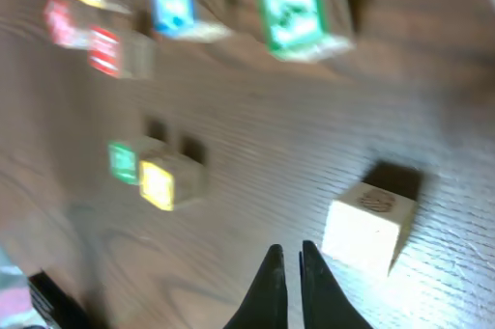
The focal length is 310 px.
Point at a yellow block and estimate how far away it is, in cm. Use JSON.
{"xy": [156, 178], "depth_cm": 22.1}
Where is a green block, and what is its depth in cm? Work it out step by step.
Position in the image: (304, 6)
Edges: (263, 23), (350, 18)
Size in pixels = √((350 - 263)² + (23 - 18)²) = 87 px
Real size ≈ 4.0 cm
Depth = focal length · real size / size in pixels = 310 · 4.0 / 87 = 14.3 cm
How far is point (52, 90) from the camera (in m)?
0.365
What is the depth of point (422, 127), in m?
0.143
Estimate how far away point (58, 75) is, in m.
0.349
